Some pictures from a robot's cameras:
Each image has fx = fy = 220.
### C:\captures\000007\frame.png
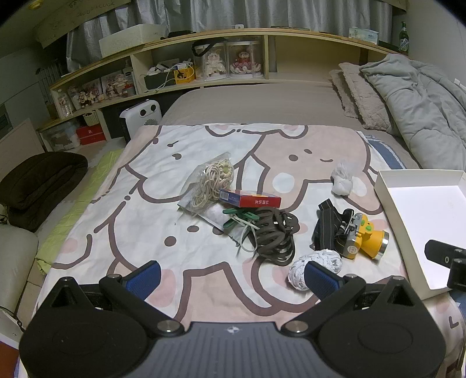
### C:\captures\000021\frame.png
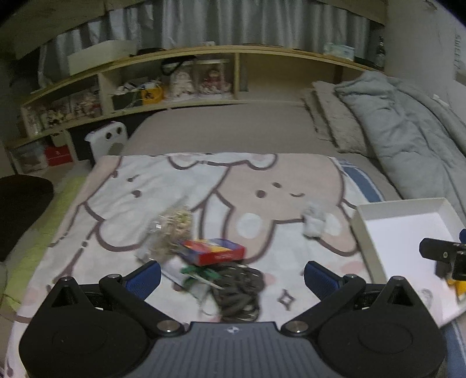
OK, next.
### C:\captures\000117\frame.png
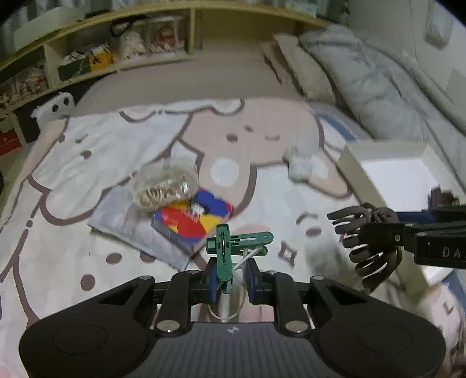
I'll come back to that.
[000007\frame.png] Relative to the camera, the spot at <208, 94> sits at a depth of 35 inches.
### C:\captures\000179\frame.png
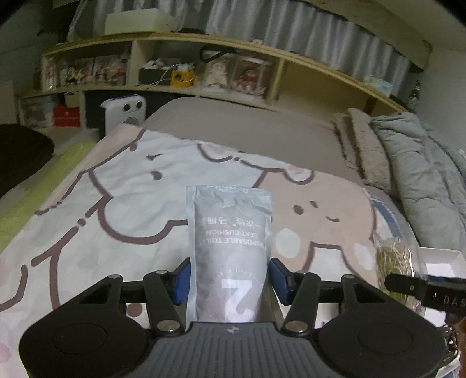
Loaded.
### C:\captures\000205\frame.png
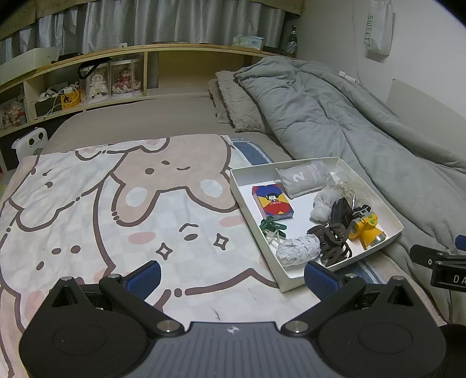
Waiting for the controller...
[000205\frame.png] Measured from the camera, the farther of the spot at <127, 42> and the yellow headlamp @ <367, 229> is the spot at <127, 42>.
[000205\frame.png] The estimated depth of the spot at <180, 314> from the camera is 10 inches.
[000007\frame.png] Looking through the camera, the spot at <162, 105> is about 41 inches away.
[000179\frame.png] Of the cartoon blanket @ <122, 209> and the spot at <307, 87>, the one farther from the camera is the spot at <307, 87>.
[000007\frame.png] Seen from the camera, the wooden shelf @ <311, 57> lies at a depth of 40 inches.
